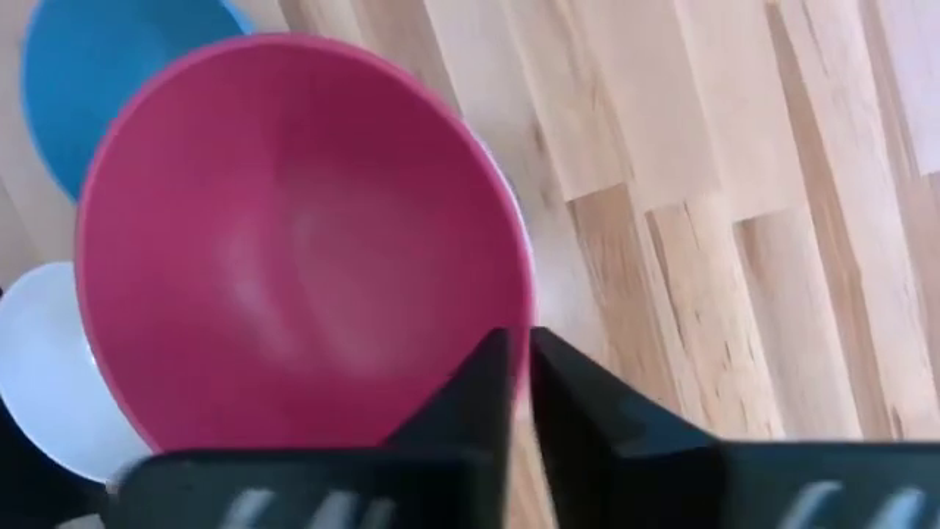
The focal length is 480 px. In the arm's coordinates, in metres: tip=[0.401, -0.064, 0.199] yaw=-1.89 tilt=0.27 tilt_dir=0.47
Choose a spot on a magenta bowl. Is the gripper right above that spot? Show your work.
Magenta bowl: pixel (294, 234)
Spot straight below the gripper: (555, 240)
Offset right in the image ~ -0.080 m
Offset up in the image ~ 0.019 m
Image right, in the arm's axes = (cos(yaw), sin(yaw)) = (cos(-1.89), sin(-1.89)) = (-0.314, -0.949)
Image up, in the arm's axes = (-sin(yaw), cos(yaw)) = (0.949, -0.314)
Move = offset right * image right + offset up * image up = -0.080 * (-0.314, -0.949) + 0.019 * (0.949, -0.314) = (0.043, 0.070) m
New position = tip + move = (0.401, -0.064) + (0.043, 0.070) = (0.444, 0.006) m
Length of the move = sqrt(0.043**2 + 0.070**2) = 0.082 m
Lined up (within 0.02 m)? 0.082 >= 0.02, so no
